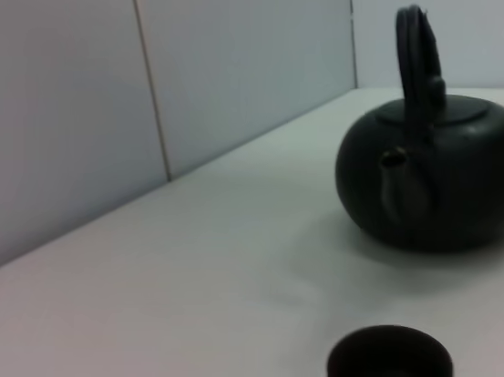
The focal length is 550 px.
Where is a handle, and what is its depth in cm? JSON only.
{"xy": [414, 48], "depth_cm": 33.1}
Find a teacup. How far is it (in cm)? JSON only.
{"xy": [390, 357], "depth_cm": 23.4}
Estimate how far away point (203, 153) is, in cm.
59.5
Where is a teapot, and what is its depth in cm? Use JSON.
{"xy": [437, 177], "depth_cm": 32.8}
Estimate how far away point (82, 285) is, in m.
0.378
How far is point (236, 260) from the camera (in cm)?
38.3
